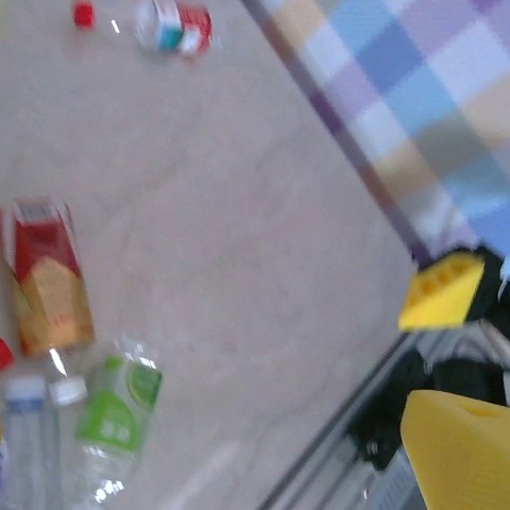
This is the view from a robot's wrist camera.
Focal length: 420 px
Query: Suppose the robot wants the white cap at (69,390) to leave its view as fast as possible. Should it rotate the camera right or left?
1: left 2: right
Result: 2: right
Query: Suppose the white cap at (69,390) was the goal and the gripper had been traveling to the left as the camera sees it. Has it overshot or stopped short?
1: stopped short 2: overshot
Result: 1: stopped short
